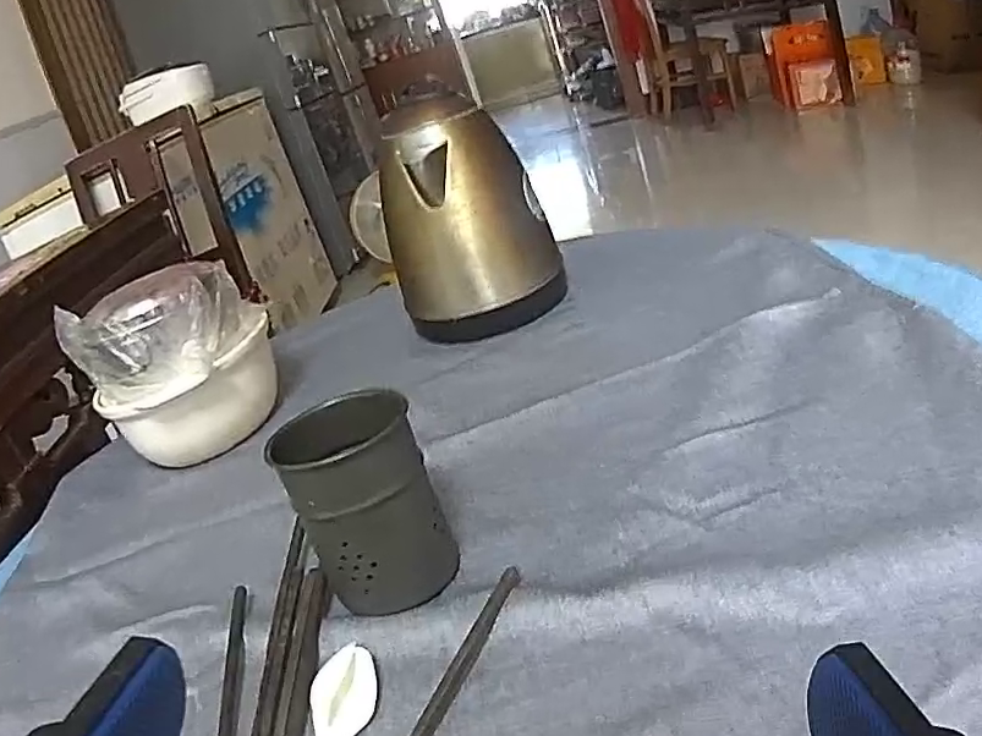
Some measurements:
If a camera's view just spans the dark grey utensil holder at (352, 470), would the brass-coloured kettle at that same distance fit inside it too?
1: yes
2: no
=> 2: no
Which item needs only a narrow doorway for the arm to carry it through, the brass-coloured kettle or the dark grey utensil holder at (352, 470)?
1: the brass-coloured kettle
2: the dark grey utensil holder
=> 2: the dark grey utensil holder
